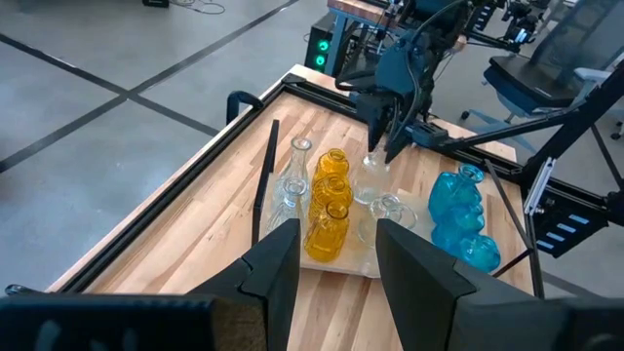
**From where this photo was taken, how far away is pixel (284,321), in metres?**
0.077 metres

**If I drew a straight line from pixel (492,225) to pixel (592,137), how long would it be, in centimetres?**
347.2 centimetres

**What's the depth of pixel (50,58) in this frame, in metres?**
2.239 metres

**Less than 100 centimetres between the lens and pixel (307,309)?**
yes

